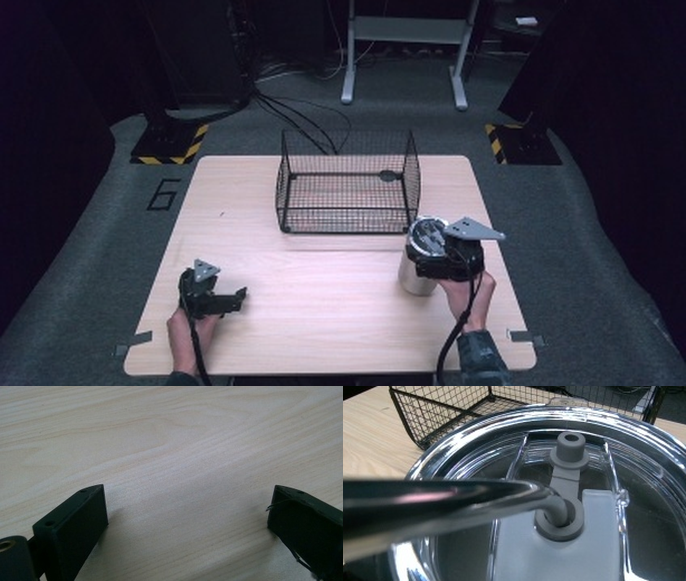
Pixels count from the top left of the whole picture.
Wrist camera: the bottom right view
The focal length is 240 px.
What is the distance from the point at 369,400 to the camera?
0.550m

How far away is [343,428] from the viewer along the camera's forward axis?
0.471m

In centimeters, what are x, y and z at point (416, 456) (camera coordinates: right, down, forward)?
(-15.5, -4.3, 39.9)

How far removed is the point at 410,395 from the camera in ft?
1.055

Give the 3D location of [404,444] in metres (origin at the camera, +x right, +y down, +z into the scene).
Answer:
(-0.183, -0.065, 0.424)

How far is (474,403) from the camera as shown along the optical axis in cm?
50.6

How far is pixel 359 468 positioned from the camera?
1.273 feet

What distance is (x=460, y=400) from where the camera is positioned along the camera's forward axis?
52.2cm

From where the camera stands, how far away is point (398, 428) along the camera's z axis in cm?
45.9

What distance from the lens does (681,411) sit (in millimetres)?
1552

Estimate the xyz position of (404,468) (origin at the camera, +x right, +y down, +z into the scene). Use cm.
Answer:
(-16.6, -2.3, 38.0)

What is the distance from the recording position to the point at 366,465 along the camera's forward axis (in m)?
0.392
